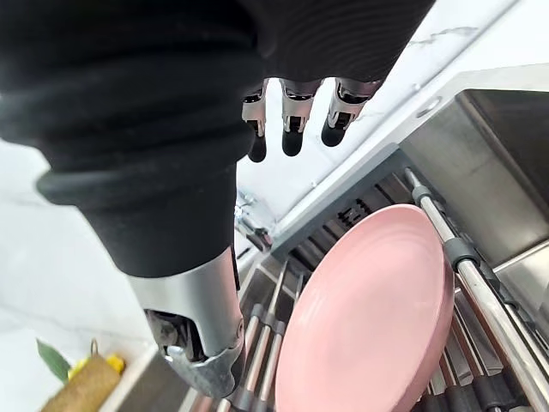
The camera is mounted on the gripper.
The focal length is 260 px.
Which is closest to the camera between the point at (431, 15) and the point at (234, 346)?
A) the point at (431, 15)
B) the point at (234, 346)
B) the point at (234, 346)
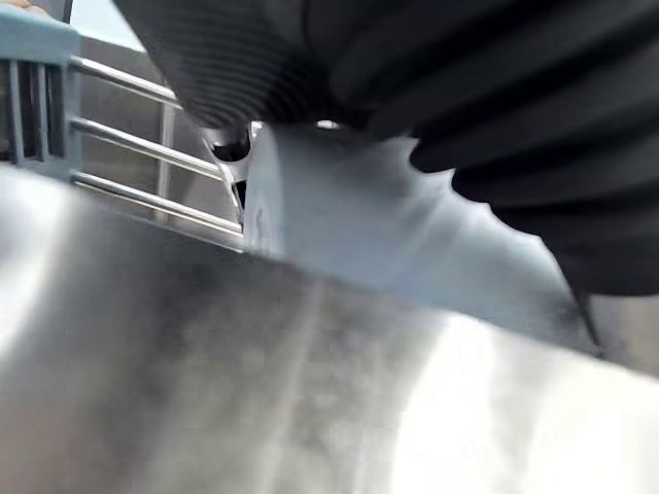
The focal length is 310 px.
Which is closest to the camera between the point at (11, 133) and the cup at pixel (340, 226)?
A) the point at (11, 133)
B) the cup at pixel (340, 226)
B) the cup at pixel (340, 226)
